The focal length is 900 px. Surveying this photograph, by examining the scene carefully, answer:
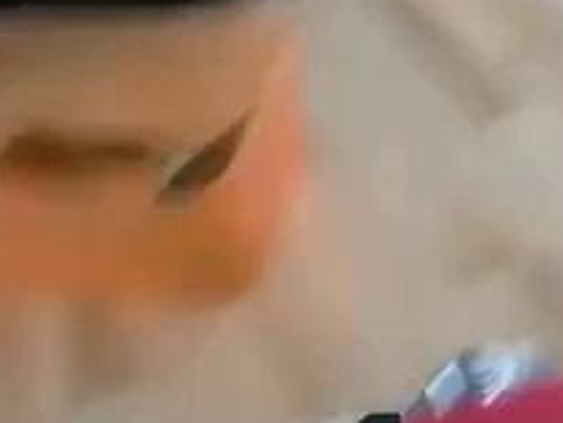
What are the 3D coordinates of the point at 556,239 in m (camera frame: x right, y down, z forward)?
(0.122, 0.012, 0.388)

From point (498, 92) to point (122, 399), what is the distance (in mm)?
248

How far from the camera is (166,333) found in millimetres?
399

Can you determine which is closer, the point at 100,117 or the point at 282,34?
the point at 282,34

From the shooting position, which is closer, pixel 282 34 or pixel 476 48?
pixel 282 34

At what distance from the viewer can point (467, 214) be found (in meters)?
0.413

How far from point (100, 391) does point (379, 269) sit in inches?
4.99

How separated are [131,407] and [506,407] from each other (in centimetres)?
17.0

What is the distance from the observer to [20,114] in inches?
20.26

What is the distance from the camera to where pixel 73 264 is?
1.367 feet

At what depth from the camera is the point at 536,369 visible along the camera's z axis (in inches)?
13.30

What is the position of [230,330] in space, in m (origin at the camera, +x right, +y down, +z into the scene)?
(-0.020, 0.051, 0.392)

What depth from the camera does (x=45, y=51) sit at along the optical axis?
51.4 cm

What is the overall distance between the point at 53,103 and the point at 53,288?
0.120 m

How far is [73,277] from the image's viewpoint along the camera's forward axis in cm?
42.3

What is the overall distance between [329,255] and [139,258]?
8.2cm

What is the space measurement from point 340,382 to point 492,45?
0.243 m

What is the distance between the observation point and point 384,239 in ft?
1.352

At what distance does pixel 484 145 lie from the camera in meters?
0.446

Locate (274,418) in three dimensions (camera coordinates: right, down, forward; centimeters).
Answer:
(-0.2, 8.1, 35.1)
